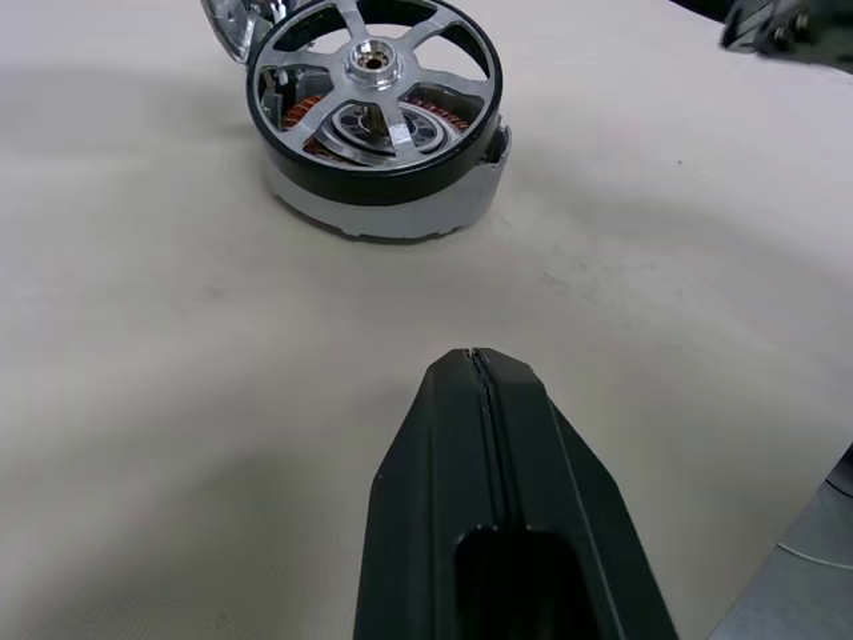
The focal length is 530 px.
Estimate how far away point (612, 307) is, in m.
0.186
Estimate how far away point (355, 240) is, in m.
0.190
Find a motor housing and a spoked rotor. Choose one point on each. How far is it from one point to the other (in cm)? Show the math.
Motor housing: at (380, 199), depth ≈ 17.9 cm
Spoked rotor: at (375, 80), depth ≈ 17.4 cm
Difference in the image plane ≈ 3.9 cm
Depth difference = 17.9 - 17.4 = 0.5 cm
Straight-line distance = √(difference in the image plane² + depth difference²) = √(3.9² + 0.5²) = 3.9 cm
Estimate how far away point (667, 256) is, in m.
0.214
